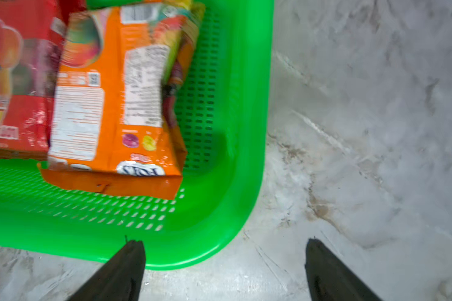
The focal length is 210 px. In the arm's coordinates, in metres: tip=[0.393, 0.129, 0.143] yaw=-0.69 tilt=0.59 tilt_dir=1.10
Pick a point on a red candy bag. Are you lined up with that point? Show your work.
Red candy bag: pixel (4, 29)
Where the gripper would land: (233, 228)
Error right in the image ≈ -0.224 m
Error up in the image ≈ 0.151 m
Image right, in the arm's axes = (cos(yaw), sin(yaw)) = (cos(-0.69), sin(-0.69)) = (0.771, -0.637)
Image up, in the arm's axes = (-sin(yaw), cos(yaw)) = (0.637, 0.771)
Move = error right × image right + error up × image up = -0.224 × (0.771, -0.637) + 0.151 × (0.637, 0.771) = (-0.077, 0.259) m
Goal = tip + move = (0.393, 0.129) + (-0.077, 0.259) = (0.316, 0.388) m
Length of the move = √((-0.077)² + 0.259²) = 0.270 m
Lined up (within 0.02 m)? 0.270 ≥ 0.02, so no
